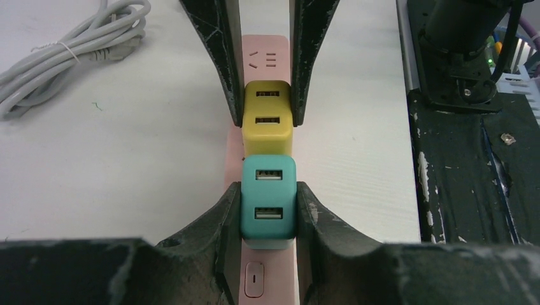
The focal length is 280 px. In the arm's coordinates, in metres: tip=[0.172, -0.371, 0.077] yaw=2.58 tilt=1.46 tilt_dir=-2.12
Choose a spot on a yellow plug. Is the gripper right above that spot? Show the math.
Yellow plug: pixel (267, 125)
Spot straight below the gripper: (270, 187)
Offset right in the image ≈ -0.001 m
Offset up in the image ≈ 0.022 m
Image right, in the arm's axes = (cos(yaw), sin(yaw)) = (cos(2.58), sin(2.58)) = (-0.846, 0.533)
Image up, in the arm's axes = (-sin(yaw), cos(yaw)) = (-0.533, -0.846)
Move = offset right × image right + offset up × image up = -0.001 × (-0.846, 0.533) + 0.022 × (-0.533, -0.846) = (-0.011, -0.019) m
Goal = tip + move = (0.172, -0.371) + (-0.011, -0.019) = (0.161, -0.390) m
Length of the move = √((-0.011)² + (-0.019)²) = 0.022 m
Lined up (within 0.02 m)? 0.022 ≥ 0.02, so no
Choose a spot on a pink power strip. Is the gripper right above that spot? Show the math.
Pink power strip: pixel (269, 284)
Spot straight below the gripper: (270, 187)
Offset right in the image ≈ -0.003 m
Offset up in the image ≈ -0.044 m
Image right, in the arm's axes = (cos(yaw), sin(yaw)) = (cos(2.58), sin(2.58)) = (-0.846, 0.533)
Image up, in the arm's axes = (-sin(yaw), cos(yaw)) = (-0.533, -0.846)
Move = offset right × image right + offset up × image up = -0.003 × (-0.846, 0.533) + (-0.044) × (-0.533, -0.846) = (0.026, 0.036) m
Goal = tip + move = (0.172, -0.371) + (0.026, 0.036) = (0.198, -0.335) m
Length of the move = √(0.026² + 0.036²) = 0.044 m
Lined up (within 0.02 m)? 0.044 ≥ 0.02, so no
